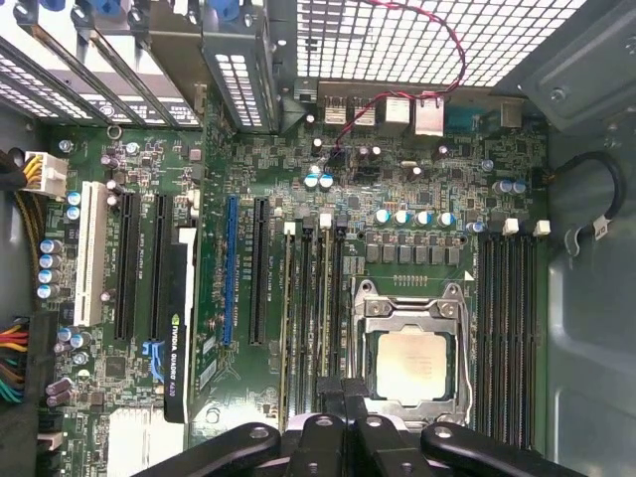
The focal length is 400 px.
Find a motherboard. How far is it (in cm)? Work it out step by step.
Location: (270, 263)
Edges: (48, 290), (541, 290)
Size in the image = 541 - 48 = 493 px
Real size: about 30.9 cm
Depth = focal length * real size / size in the image = 400 * 30.9 / 493 = 25.1 cm
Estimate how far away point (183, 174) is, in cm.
25.1
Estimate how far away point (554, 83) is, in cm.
19.2
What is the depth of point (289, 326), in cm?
24.6
